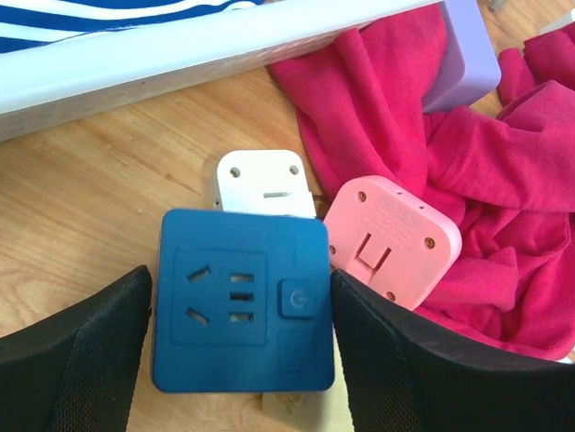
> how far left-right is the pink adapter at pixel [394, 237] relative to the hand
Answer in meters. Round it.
right 0.08 meters
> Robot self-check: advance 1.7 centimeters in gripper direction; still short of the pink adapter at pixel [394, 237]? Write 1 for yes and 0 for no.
1
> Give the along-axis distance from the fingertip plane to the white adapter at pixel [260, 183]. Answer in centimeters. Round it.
7 centimeters
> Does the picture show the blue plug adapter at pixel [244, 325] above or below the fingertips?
below
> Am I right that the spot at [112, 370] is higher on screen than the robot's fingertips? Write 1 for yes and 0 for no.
0
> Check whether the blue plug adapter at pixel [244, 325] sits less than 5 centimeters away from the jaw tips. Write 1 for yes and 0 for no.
1
